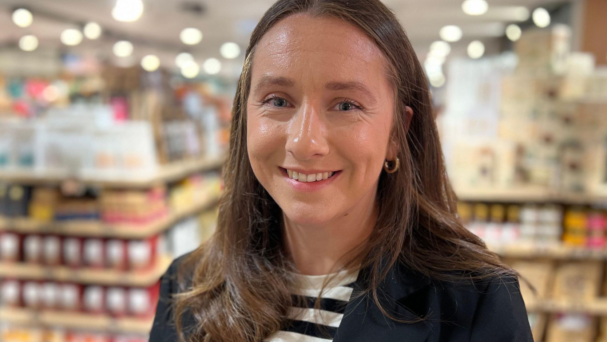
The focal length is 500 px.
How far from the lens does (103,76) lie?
3948 millimetres

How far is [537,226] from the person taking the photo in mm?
3198

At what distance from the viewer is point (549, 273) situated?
328 centimetres

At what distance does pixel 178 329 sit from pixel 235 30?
9280 mm

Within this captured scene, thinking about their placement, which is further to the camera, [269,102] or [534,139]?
[534,139]

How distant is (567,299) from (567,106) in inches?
48.9

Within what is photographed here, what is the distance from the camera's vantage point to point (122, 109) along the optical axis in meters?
3.90

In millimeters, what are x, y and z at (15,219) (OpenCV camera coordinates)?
(-2028, 341, 3460)

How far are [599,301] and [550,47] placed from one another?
171 centimetres

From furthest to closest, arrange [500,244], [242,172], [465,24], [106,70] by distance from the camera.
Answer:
[465,24] > [106,70] > [500,244] > [242,172]

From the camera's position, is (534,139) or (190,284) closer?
(190,284)

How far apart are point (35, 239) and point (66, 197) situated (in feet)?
1.17

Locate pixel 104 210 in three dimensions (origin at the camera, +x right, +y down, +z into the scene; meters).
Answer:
(-1.37, 0.27, 3.39)

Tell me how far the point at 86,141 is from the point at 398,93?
2819 millimetres

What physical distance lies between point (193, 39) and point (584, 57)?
366 inches

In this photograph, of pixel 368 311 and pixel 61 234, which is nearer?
pixel 368 311

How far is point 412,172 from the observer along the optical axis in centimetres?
121

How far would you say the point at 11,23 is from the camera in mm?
8587

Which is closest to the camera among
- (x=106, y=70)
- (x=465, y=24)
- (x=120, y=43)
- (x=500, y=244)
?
(x=500, y=244)

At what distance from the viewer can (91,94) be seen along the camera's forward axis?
15.9ft

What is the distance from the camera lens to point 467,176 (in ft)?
10.7

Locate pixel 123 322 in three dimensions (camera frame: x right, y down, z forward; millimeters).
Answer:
(-1282, 1081, 3508)

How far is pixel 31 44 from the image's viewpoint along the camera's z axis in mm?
11456
